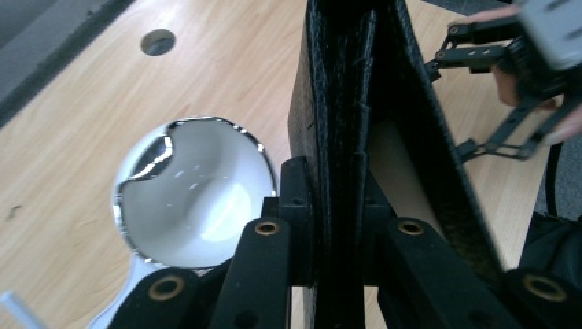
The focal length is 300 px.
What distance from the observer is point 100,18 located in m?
1.199

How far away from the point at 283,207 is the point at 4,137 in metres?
0.453

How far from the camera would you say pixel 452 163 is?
0.089 m

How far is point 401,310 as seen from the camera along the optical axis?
66mm

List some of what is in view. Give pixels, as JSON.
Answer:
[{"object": "round silver mirror", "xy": [191, 191]}]

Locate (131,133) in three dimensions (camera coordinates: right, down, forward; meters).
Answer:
(-0.196, -0.038, 0.363)

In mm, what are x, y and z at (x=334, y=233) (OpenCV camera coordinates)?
(11, 18, 80)

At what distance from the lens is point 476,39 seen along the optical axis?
24.2 centimetres

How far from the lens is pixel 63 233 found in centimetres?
32.0

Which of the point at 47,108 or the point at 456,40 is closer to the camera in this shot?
the point at 456,40

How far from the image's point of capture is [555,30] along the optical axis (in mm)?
203

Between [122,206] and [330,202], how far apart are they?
19.5 centimetres

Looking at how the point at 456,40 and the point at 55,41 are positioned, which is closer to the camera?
the point at 456,40

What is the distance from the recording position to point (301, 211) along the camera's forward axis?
82 mm

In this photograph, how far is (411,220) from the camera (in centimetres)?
7.6

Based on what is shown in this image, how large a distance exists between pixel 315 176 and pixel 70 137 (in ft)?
1.295

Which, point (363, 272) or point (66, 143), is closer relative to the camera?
point (363, 272)

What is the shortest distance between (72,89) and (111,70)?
2.18 inches
